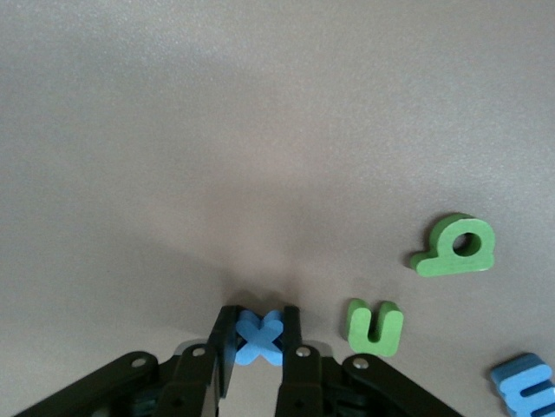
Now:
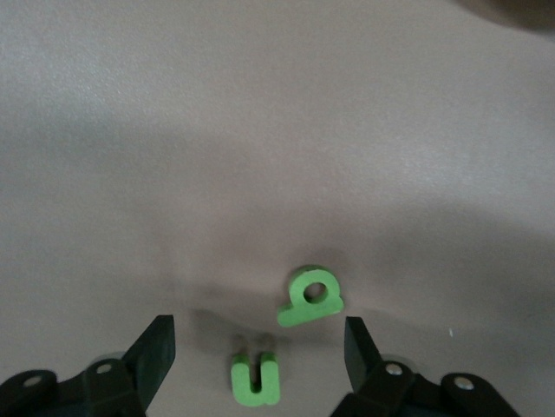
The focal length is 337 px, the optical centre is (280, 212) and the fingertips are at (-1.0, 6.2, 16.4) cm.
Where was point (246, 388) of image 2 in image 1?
[364, 335]
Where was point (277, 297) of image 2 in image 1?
[415, 243]
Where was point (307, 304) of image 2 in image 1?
[454, 255]
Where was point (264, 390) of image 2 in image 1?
[382, 340]
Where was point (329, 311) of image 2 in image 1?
[476, 267]
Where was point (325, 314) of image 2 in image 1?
[471, 270]
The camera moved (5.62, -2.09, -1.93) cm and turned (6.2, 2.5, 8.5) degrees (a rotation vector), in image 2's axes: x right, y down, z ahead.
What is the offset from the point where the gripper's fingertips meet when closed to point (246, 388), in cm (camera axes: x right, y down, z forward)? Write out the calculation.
Same point in image 1: (364, 335)
Lens distortion: small
Corrected for the turn = (364, 335) rotated by (-6.2, -2.5, -8.5) degrees = (372, 363)
Parallax in x = 372 − 246 = 126 px
Pixels from centre = 372 − 280 = 92 px
Depth = (focal length × move right − pixels from centre × move ahead) / parallax = (337 × 5.62 − 92 × (-1.93)) / 126 = (1893.94 − (-177.56)) / 126 = 2071.5 / 126 = 16.4 cm
Right of the camera = (x − centre x) × depth / focal length = (246 − 280) × 16.4 / 337 = -1.7 cm
Down from the camera = (y − centre y) × depth / focal length = (388 − 212) × 16.4 / 337 = 8.6 cm
Offset = (right, down, depth) − fingertips = (-1.7, 8.6, 16.4) − (-1.0, 6.2, 16.4) = (-0.7, 2.4, 0.0) cm
Would closing now pinch that exact spot? no
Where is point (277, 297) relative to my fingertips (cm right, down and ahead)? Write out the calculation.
Same point in image 1: (415, 243)
Lens distortion: small
Corrected for the turn = (415, 243) rotated by (-6.2, -2.5, -8.5) degrees = (406, 260)
Parallax in x = 406 − 277 = 129 px
Pixels from centre = 406 − 280 = 126 px
Depth = (focal length × move right − pixels from centre × move ahead) / parallax = (337 × 5.62 − 126 × (-1.93)) / 129 = (1893.94 − (-243.18)) / 129 = 2137.12 / 129 = 16.6 cm
Right of the camera = (x − centre x) × depth / focal length = (277 − 280) × 16.6 / 337 = -0.1 cm
Down from the camera = (y − centre y) × depth / focal length = (297 − 212) × 16.6 / 337 = 4.2 cm
Offset = (right, down, depth) − fingertips = (-0.1, 4.2, 16.6) − (-1.0, 6.2, 16.4) = (0.9, -2.0, 0.2) cm
Would closing now pinch that exact spot? no
